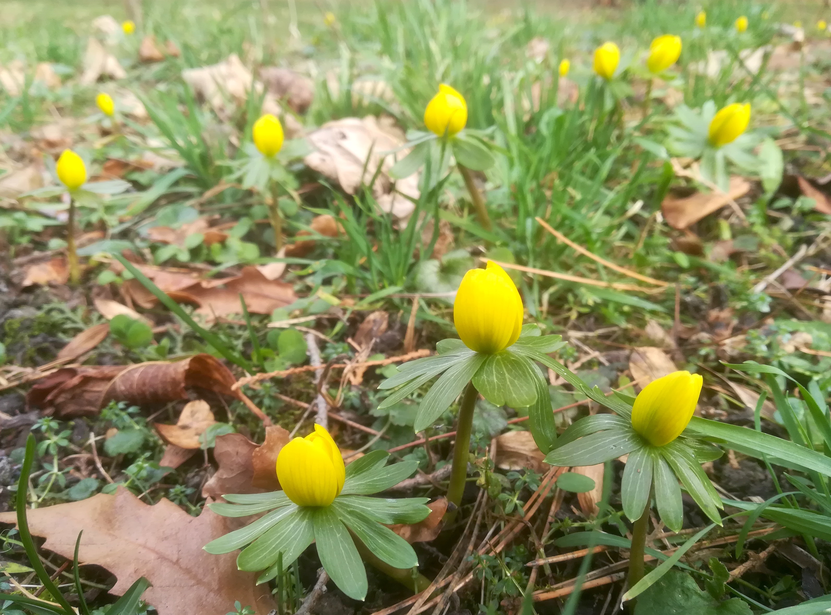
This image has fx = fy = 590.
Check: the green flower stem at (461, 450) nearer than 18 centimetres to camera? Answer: yes
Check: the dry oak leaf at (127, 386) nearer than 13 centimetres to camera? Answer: no
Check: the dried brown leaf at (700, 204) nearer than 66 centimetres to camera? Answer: yes
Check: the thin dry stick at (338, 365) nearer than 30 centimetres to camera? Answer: yes
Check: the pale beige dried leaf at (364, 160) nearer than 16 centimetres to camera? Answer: no
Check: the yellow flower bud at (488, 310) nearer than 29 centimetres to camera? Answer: yes
